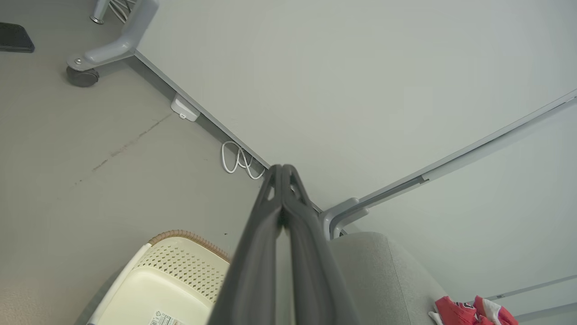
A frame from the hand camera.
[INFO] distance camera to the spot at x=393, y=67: 60.4 cm
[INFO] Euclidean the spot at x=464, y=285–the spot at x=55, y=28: 206.4 cm
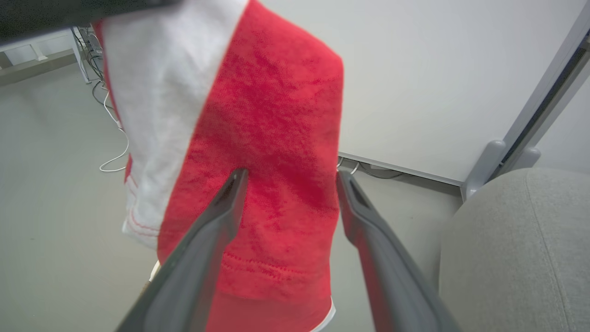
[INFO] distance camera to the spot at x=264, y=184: 11.4 cm
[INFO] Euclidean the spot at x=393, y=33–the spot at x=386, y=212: 48.8 cm
